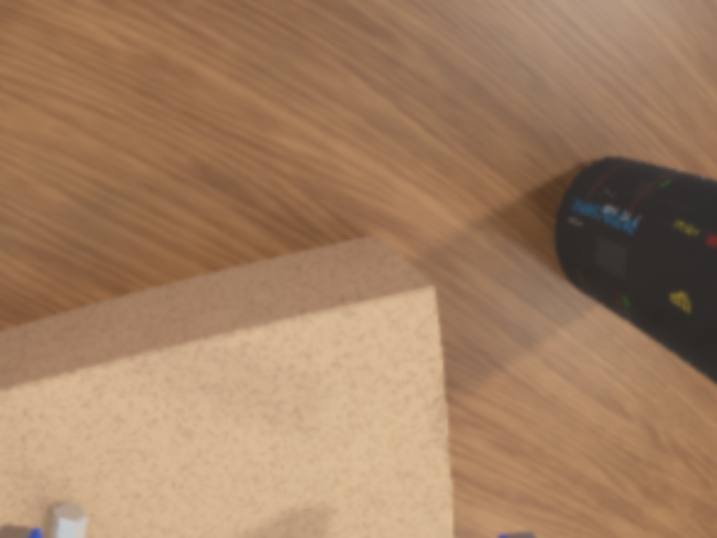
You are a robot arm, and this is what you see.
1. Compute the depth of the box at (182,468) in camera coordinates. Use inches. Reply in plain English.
5.4 inches or so.
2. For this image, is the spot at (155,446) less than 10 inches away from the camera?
yes
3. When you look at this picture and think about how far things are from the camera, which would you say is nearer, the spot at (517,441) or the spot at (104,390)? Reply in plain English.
That's the spot at (104,390).
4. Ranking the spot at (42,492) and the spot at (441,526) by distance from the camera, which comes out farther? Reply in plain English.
My answer is the spot at (441,526).
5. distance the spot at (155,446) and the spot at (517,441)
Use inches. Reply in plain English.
I get 6.0 inches.
